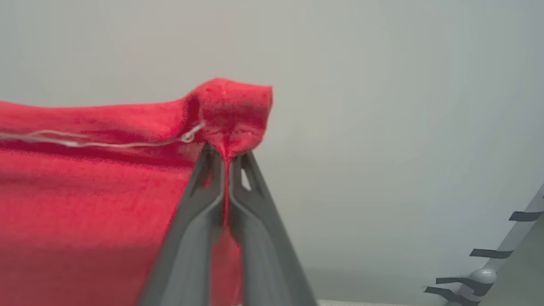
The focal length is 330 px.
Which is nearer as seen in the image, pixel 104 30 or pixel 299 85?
pixel 104 30

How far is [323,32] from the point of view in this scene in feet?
1.246

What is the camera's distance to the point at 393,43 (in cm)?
39.7

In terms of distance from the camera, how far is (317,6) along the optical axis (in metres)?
0.361

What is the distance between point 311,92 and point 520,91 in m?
0.264

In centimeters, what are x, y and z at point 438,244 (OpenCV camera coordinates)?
(28.7, 15.8, 63.7)

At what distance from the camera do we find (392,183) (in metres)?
0.538

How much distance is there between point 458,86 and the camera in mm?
441

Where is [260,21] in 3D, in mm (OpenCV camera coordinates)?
(-13, -153, 364)

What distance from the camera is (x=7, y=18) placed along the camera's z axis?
32.6 centimetres

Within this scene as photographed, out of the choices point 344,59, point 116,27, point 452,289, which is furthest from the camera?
point 452,289

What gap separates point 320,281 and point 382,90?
1.348ft

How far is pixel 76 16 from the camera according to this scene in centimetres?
33.4

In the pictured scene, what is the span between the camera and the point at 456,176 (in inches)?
21.10

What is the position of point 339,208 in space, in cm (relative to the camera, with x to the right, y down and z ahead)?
(10.6, 8.9, 56.4)

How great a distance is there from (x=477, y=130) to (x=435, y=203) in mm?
139

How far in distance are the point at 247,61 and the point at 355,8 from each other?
0.443 feet

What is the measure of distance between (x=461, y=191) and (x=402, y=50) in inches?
10.76

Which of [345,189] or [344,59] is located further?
[345,189]

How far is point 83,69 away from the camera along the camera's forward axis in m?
0.375

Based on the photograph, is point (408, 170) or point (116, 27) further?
point (408, 170)

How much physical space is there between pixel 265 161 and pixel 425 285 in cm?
45.0

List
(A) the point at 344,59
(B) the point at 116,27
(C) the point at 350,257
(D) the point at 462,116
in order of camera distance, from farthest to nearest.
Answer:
(C) the point at 350,257
(D) the point at 462,116
(A) the point at 344,59
(B) the point at 116,27
